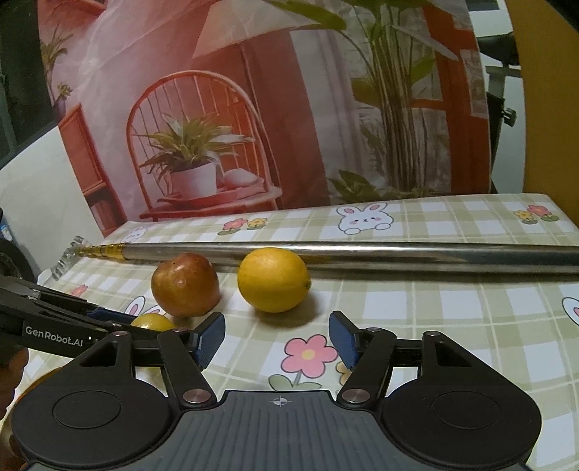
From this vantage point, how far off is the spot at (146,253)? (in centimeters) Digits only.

38.1

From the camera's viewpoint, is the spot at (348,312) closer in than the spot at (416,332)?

Nope.

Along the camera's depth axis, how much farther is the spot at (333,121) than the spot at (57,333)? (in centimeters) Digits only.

39.7

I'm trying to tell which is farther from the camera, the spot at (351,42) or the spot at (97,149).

spot at (97,149)

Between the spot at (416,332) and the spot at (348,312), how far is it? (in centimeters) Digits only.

5.8

